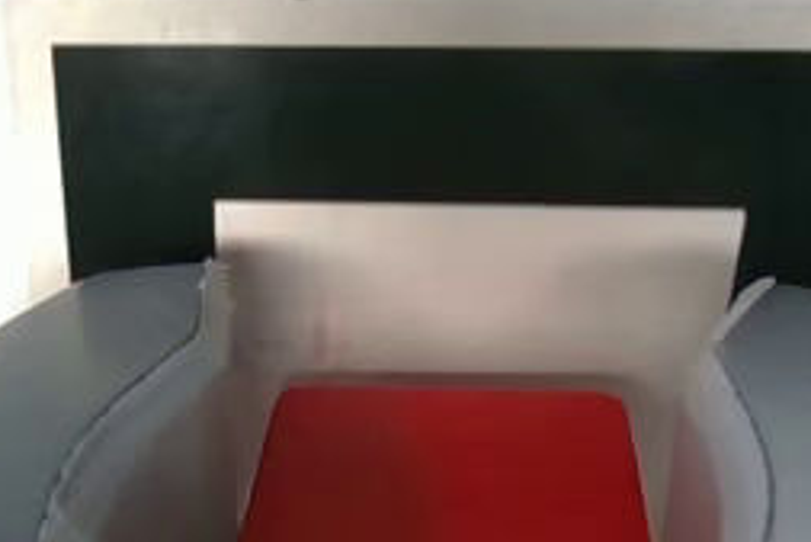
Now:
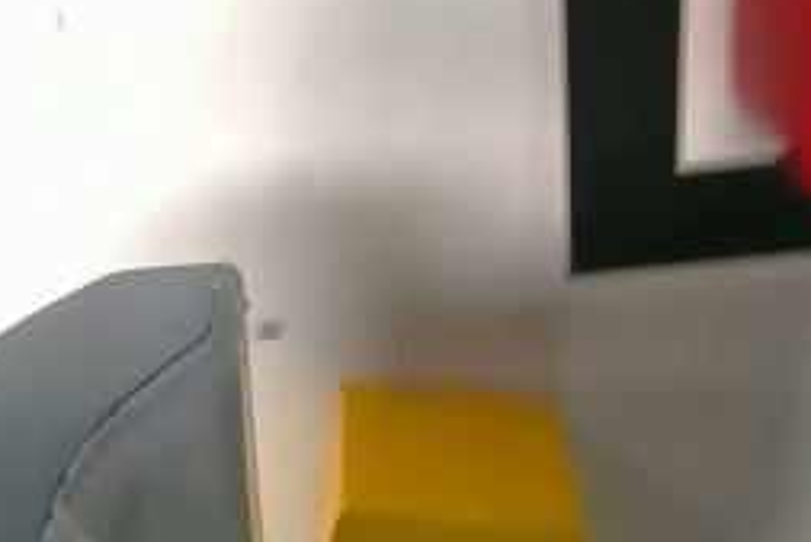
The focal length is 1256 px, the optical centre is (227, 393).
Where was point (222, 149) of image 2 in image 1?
out of view
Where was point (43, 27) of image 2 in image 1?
out of view
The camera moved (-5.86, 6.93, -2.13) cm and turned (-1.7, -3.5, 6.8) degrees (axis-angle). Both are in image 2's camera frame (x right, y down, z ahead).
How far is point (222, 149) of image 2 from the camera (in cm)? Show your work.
Same point in image 1: out of view, so can't triangulate
Estimated depth ≈ 20.9 cm
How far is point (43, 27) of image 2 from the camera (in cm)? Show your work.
Same point in image 1: out of view, so can't triangulate
Estimated depth ≈ 20.1 cm
